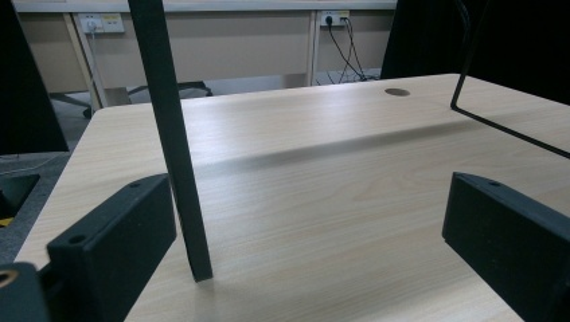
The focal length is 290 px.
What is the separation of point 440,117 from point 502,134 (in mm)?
76

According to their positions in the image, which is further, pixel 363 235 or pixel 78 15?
pixel 78 15

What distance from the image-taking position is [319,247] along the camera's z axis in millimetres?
203

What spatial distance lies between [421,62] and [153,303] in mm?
1651

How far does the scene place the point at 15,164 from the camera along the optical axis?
4.649 ft

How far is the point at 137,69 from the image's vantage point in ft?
4.772

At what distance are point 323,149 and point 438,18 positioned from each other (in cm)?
143.9

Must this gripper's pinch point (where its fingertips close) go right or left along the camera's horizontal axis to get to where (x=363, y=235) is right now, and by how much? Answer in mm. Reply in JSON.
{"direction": "right", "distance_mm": 48}

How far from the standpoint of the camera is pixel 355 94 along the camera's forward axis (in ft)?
1.596

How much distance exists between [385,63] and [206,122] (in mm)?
1466

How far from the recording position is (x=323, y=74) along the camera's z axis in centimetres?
187.4

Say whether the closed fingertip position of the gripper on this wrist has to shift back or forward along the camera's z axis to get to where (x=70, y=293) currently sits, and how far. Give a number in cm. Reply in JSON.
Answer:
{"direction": "back", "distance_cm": 5.4}

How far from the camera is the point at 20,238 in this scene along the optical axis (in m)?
1.033

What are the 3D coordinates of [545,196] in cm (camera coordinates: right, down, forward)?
(23.1, 3.2, 25.5)

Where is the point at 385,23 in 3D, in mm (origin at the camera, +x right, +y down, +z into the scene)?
(606, -819, 1725)

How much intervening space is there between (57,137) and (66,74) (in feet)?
1.320

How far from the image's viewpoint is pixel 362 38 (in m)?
1.735

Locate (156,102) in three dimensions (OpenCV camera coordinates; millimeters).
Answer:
(-54, -25, 124)

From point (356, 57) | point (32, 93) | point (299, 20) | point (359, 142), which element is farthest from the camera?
point (356, 57)

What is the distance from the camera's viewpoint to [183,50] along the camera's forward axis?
146.8cm

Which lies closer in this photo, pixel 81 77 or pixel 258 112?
pixel 258 112

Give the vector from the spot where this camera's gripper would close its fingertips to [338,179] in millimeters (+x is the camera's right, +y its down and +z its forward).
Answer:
(41, 11, 161)

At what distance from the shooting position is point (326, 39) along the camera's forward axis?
5.471ft

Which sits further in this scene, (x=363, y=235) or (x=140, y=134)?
(x=140, y=134)

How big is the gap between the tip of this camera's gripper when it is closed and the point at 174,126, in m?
0.066

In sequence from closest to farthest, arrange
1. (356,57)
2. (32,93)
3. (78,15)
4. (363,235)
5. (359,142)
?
(363,235)
(359,142)
(32,93)
(78,15)
(356,57)

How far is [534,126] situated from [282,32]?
1387 mm
